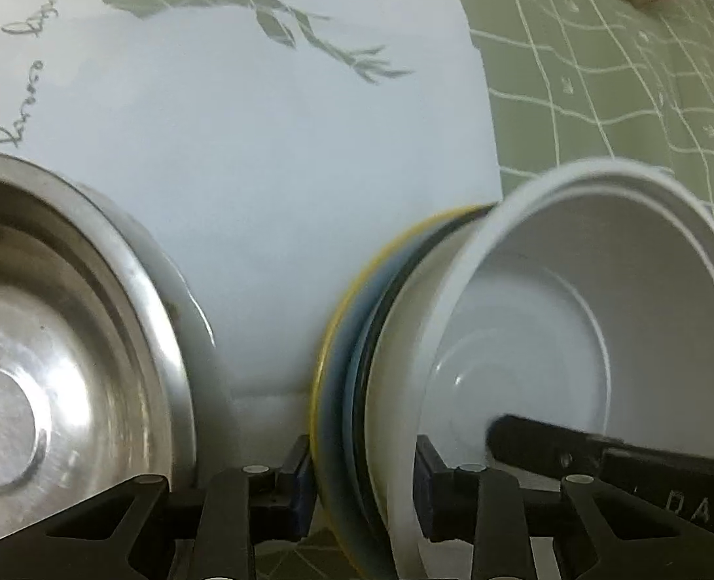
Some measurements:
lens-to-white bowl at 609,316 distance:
6.4 inches.
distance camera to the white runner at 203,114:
7.8 inches.
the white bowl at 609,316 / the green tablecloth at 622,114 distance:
8.2 inches.
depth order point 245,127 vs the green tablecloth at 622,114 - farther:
The green tablecloth at 622,114.
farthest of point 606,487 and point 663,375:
Point 663,375.
